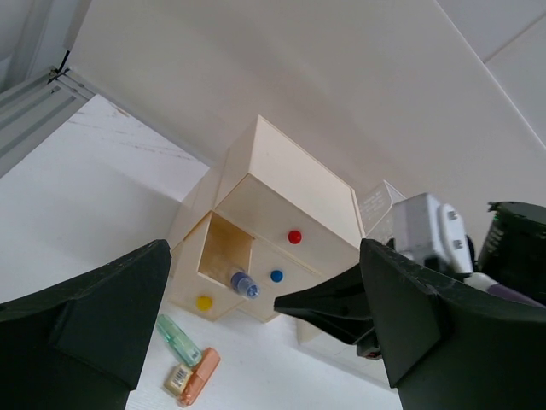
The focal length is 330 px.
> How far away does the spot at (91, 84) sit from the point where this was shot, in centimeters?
68.8
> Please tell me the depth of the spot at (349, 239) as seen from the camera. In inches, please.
19.0
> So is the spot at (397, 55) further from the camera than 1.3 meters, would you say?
No
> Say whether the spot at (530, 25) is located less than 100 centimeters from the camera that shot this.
Yes
